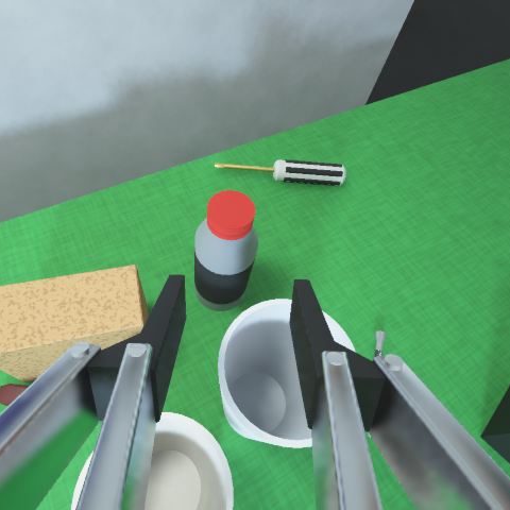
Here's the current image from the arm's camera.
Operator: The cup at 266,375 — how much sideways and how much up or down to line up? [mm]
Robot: Right: 20 mm; down: 130 mm
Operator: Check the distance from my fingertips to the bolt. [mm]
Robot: Around 206 mm
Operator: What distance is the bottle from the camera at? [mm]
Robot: Around 232 mm
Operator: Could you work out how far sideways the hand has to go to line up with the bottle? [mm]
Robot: Left: 11 mm
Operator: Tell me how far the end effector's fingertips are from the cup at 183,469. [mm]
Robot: Around 166 mm
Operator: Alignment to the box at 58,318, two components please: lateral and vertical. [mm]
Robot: Left: 111 mm; down: 55 mm
